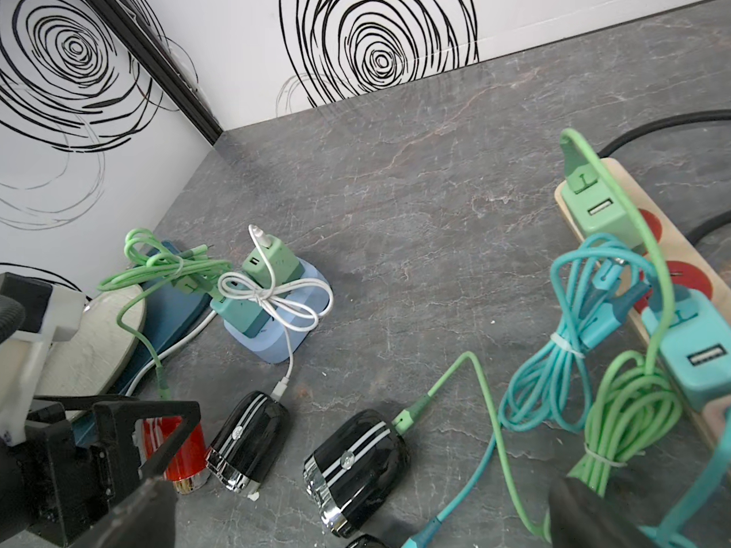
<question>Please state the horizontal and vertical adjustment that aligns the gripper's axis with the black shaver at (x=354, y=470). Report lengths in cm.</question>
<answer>0.7 cm to the left, then 12.7 cm down</answer>
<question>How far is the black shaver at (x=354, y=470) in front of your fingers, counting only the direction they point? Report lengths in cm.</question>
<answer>about 10.9 cm</answer>
